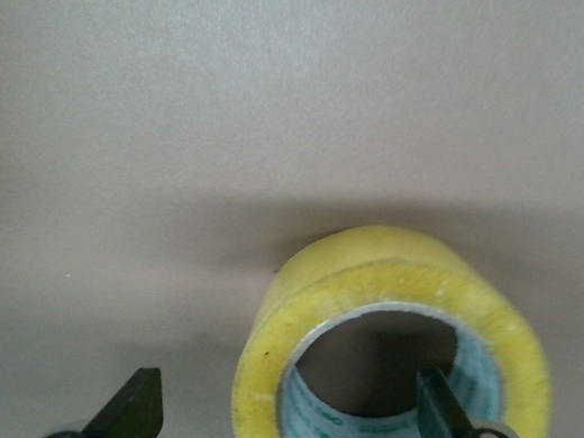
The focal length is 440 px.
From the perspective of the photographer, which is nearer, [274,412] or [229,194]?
[274,412]

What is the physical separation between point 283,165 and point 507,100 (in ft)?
0.300

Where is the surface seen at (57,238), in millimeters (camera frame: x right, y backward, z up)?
(-99, -190, -8)

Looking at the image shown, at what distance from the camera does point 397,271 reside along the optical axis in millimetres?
134

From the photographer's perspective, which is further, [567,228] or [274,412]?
[567,228]

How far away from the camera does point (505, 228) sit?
0.174 meters

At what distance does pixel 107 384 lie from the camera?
203 mm

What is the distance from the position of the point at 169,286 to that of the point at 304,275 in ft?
0.239

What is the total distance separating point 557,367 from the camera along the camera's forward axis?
0.185 m

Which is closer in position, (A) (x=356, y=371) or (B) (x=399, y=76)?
(B) (x=399, y=76)

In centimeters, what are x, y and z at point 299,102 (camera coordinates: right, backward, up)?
(0.3, -17.0, 4.6)

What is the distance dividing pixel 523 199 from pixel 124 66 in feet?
0.551

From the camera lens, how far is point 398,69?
0.164 m

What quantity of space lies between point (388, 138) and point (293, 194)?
0.044m

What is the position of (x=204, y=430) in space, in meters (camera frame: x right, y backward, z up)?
(-0.040, -0.204, -0.098)

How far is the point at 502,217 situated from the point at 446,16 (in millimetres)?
82

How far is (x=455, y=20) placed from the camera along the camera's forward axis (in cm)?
15.9

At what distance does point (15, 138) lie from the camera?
7.15 inches

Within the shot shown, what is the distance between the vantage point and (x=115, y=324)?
19.6cm

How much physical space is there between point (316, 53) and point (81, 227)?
0.395ft

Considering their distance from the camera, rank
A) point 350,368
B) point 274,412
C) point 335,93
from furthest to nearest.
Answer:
point 350,368 > point 335,93 > point 274,412

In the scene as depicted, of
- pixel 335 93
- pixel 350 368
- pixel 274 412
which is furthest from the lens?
pixel 350 368

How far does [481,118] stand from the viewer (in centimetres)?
16.6
